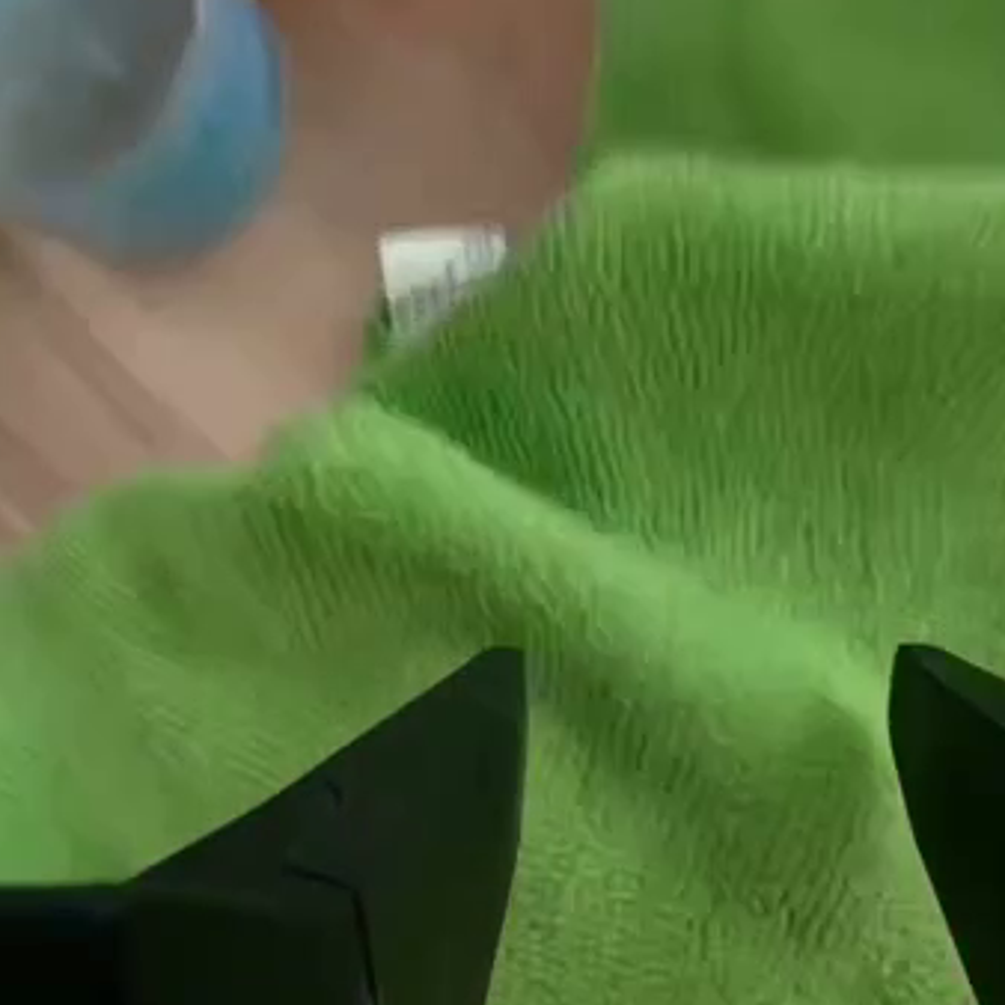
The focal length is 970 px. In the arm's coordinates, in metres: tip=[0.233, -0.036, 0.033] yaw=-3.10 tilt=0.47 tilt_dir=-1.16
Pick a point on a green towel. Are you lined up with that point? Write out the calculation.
Green towel: at (845, 405)
Spot straight below the gripper: (740, 668)
Gap right in the image ≈ 0.015 m
Gap up in the image ≈ 0.037 m
Image right, in the arm's axes = (cos(yaw), sin(yaw)) = (cos(-3.10), sin(-3.10)) = (-0.999, -0.042)
Image up, in the arm's axes = (-sin(yaw), cos(yaw)) = (0.042, -0.999)
Move = gap right × image right + gap up × image up = 0.015 × (-0.999, -0.042) + 0.037 × (0.042, -0.999) = (-0.013, -0.038) m
Target = tip + move = (0.233, -0.036) + (-0.013, -0.038) = (0.220, -0.074) m
Distance to move = √((-0.013)² + (-0.038)²) = 0.040 m
Lined up (within 0.02 m)? 0.040 ≥ 0.02, so no
